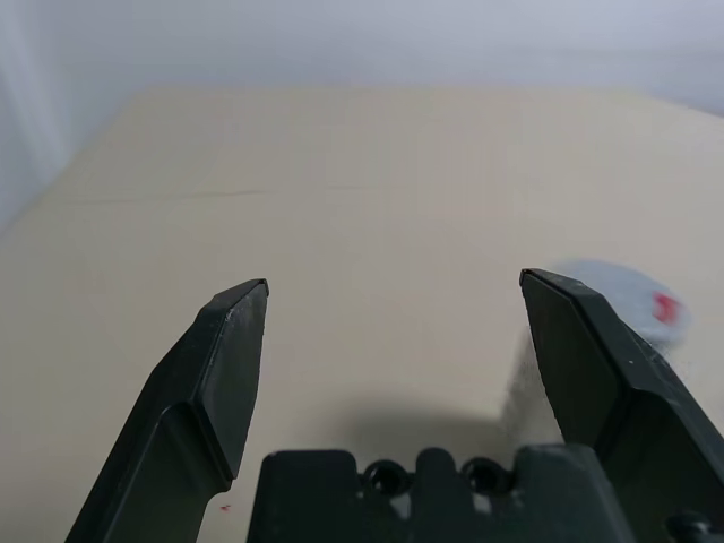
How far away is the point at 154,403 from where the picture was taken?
0.252 ft

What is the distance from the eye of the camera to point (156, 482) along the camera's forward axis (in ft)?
0.236

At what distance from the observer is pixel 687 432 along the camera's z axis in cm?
6.8

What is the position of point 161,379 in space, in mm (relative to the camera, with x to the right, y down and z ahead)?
(-38, 20, 82)

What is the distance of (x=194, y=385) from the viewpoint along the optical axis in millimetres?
80

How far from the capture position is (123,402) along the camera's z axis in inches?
10.94

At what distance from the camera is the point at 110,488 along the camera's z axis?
0.064 meters

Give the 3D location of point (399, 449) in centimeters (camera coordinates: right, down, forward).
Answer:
(2.1, 10.2, 25.6)

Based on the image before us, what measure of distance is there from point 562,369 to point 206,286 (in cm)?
32.5

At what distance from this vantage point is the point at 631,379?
78 millimetres

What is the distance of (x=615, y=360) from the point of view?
0.082 m

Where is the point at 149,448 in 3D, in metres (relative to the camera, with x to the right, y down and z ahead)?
(-0.034, 0.028, 0.070)

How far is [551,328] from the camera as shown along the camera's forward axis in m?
0.107

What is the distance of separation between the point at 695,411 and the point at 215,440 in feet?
0.273
